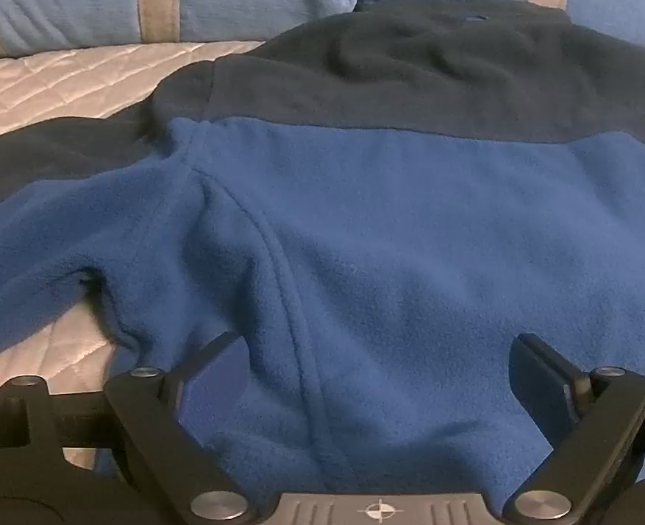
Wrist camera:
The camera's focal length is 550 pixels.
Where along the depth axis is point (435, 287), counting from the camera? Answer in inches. 10.2 in
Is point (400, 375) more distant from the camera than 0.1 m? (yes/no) yes
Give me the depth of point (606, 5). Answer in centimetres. 49.6 cm
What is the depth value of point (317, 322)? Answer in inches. 9.8 in
